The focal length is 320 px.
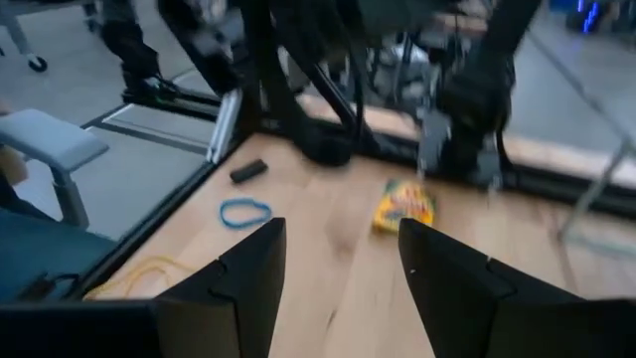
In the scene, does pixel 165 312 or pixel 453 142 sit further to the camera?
pixel 453 142

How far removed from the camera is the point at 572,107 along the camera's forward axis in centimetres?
278.9

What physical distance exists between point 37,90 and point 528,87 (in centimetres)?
422.6

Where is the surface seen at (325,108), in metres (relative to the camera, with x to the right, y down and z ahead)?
(0.018, -0.139, 0.657)

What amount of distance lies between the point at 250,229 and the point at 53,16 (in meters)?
5.147

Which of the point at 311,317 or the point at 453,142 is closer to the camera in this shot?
the point at 311,317

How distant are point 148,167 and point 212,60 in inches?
70.37

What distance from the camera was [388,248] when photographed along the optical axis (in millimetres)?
393

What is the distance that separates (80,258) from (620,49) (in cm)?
607.0

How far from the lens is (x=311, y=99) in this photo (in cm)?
69.2

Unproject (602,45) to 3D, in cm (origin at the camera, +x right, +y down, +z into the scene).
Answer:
(393.4, -181.7, 440.8)

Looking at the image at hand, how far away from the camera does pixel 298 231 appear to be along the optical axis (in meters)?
0.406

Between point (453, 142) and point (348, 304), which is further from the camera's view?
point (453, 142)

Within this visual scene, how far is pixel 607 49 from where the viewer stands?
4.269 m

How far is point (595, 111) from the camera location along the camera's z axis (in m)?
2.731

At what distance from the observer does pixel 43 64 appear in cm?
277.7

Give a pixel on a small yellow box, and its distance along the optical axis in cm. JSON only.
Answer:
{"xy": [406, 203], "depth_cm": 44.3}

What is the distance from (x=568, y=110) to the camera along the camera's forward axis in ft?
8.947
